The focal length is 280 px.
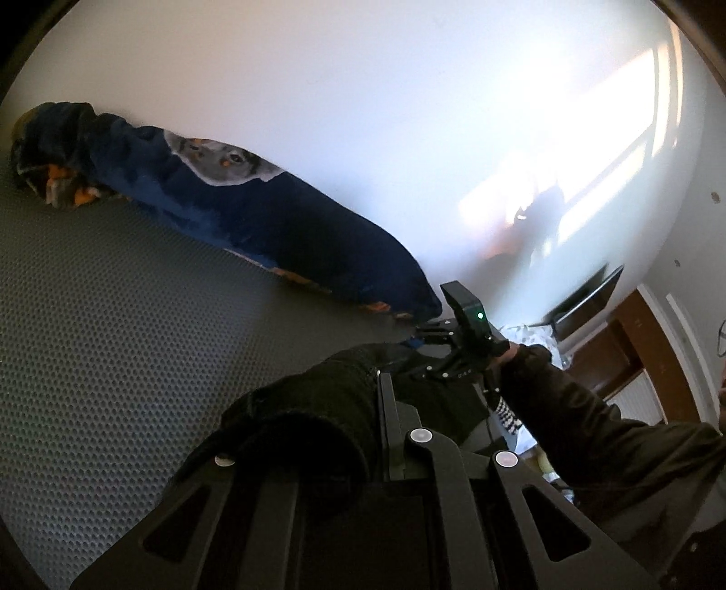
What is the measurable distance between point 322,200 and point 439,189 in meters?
0.23

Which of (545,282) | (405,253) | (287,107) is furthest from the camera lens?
(545,282)

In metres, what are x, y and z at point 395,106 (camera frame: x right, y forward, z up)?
(0.048, 0.312, 0.274)

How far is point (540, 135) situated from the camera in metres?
0.39

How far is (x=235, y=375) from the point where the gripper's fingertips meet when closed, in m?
0.16

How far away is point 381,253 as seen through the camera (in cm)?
43.7

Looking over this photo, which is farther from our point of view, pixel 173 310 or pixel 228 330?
pixel 228 330

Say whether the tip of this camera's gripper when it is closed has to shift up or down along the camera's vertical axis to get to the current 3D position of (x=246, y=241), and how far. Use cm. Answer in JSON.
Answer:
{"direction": "up", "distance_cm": 10.8}

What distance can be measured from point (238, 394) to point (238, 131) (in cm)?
30.2

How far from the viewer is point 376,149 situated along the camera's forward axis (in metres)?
0.36

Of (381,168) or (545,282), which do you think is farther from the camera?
(545,282)

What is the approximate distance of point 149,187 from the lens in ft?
0.64

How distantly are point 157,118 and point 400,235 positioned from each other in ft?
1.49

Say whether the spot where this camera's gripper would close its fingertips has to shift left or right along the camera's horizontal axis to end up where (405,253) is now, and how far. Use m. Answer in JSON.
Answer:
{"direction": "right", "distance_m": 0.082}

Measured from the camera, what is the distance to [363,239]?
0.40 m

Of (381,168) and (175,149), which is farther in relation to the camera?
(381,168)

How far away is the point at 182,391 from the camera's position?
0.610 feet

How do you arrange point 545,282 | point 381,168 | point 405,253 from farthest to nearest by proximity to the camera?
point 545,282, point 405,253, point 381,168

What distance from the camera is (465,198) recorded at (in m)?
0.49

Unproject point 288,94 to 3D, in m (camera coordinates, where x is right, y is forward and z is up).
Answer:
(-0.087, 0.259, 0.256)

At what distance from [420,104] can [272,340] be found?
37.1 cm

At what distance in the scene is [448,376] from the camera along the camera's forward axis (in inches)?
14.25

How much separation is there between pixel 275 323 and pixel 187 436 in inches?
6.66

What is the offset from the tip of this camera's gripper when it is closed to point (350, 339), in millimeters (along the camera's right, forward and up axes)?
(-15, 282, -13)

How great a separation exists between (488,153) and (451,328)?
32.0 centimetres

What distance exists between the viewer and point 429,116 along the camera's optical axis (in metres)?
0.34

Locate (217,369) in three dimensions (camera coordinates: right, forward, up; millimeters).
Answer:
(-129, 223, -56)
